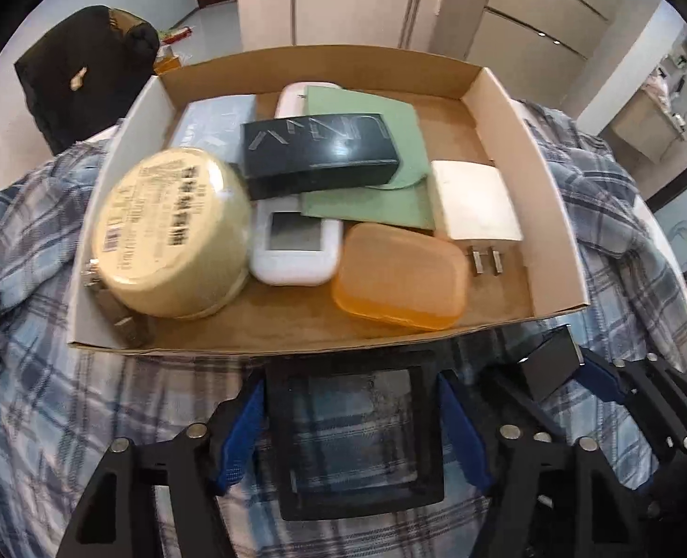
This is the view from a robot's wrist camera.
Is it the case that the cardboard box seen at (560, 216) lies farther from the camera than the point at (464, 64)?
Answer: no
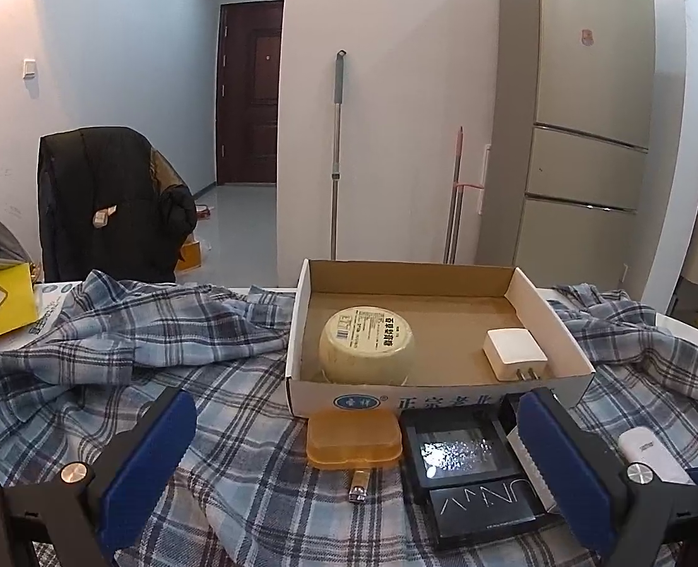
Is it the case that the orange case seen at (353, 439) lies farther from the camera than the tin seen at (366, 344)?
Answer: no
